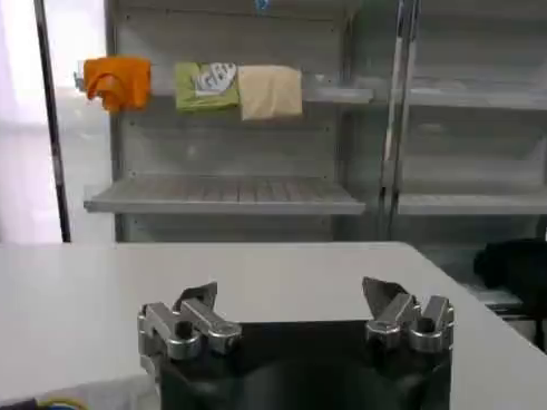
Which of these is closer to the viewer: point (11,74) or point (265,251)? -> point (265,251)
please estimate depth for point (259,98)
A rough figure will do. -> 1123mm
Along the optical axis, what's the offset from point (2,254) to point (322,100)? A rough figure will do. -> 574mm
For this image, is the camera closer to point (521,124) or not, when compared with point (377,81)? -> nope
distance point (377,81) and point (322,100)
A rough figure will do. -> 188mm
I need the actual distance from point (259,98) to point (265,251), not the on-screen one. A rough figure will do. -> 631mm
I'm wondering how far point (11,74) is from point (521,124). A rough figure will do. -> 2243mm
